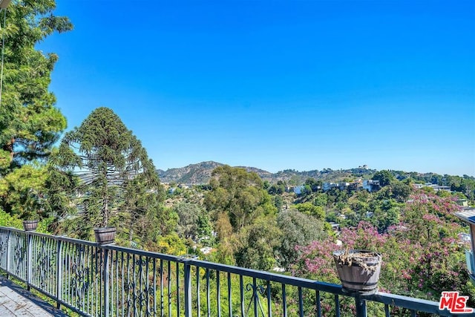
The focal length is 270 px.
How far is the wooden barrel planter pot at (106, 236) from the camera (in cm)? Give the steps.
Opposite edges: (94, 234), (115, 234)
Real span ≈ 20.9 cm
Span in pixels = 115 − 94 = 21 px
Distance = focal length × real span ÷ span in pixels = 270 × 20.9 ÷ 21 = 268.7 cm
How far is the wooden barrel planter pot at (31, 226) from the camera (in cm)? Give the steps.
Opposite edges: (22, 224), (38, 224)
Real span ≈ 21.4 cm
Span in pixels = 38 − 22 = 16 px
Distance = focal length × real span ÷ span in pixels = 270 × 21.4 ÷ 16 = 361.1 cm
